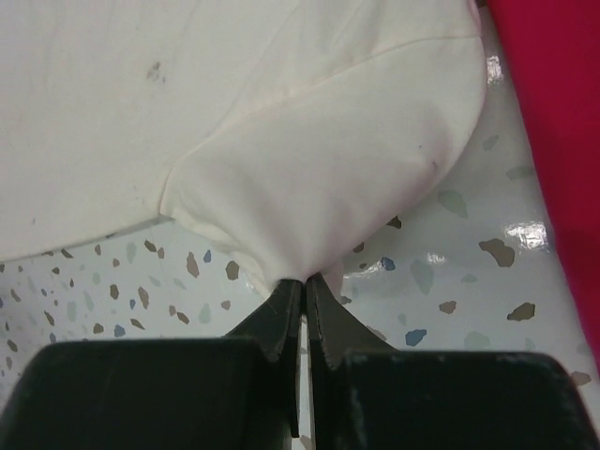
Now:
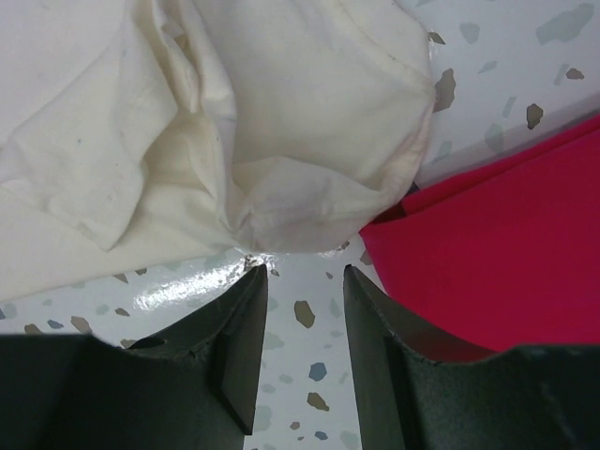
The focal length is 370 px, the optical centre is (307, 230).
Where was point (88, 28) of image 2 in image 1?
out of view
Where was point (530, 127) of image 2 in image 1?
out of view
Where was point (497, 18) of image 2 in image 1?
out of view
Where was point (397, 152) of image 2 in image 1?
out of view
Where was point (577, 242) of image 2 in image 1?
out of view
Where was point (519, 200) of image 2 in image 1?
out of view
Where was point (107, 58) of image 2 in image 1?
out of view
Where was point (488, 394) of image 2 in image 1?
on the gripper
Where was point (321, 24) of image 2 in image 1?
out of view
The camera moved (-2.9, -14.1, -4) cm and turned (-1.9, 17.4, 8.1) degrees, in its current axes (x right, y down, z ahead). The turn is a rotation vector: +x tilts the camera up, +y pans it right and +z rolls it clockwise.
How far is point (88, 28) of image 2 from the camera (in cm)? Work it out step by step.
Match in image 1: out of view, so can't triangulate
Depth by eye ≈ 20.0 cm
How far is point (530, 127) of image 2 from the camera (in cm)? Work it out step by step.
Match in image 1: out of view, so can't triangulate
Depth by eye ≈ 19.3 cm
